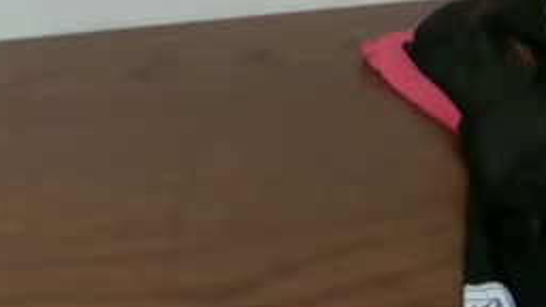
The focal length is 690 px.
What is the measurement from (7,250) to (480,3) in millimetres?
395

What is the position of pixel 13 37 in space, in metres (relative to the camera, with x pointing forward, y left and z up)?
(0.572, 0.225, 0.102)

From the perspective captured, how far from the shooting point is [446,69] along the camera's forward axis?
494 mm

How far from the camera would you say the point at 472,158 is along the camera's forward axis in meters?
0.404

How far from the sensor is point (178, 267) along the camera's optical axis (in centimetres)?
35.2

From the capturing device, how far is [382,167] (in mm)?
428

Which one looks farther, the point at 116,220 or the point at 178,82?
the point at 178,82

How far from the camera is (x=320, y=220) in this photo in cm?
38.7

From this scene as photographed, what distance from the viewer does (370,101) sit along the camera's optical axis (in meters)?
0.491

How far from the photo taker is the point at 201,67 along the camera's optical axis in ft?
1.744

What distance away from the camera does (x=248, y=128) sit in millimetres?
461

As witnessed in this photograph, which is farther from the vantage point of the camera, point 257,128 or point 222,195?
point 257,128

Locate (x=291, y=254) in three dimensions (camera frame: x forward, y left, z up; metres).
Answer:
(0.364, -0.007, -0.051)

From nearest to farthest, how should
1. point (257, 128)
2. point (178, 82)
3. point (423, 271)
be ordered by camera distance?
point (423, 271) → point (257, 128) → point (178, 82)

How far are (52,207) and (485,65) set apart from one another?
0.968ft

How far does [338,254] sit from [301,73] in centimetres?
19.1

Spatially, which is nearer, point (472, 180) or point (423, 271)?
point (423, 271)

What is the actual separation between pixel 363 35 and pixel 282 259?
0.878 ft

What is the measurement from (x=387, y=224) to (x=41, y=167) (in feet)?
0.678

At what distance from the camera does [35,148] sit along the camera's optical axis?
0.437 meters

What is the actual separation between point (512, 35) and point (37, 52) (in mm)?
357

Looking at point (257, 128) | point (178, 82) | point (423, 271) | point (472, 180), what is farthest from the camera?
point (178, 82)

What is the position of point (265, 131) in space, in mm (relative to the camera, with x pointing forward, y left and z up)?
(459, 7, 15)
